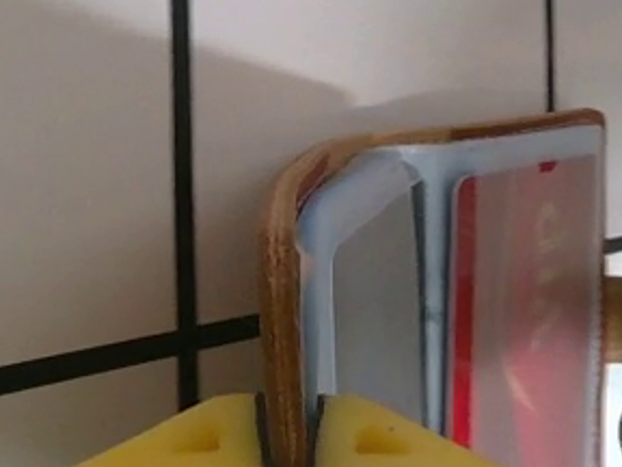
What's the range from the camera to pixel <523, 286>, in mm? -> about 174 millimetres
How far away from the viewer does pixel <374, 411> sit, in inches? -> about 3.5 inches
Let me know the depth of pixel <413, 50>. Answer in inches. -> about 6.5 inches
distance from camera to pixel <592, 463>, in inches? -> about 8.0 inches
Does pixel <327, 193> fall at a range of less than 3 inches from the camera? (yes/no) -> no
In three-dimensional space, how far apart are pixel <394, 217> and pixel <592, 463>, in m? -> about 0.095 metres
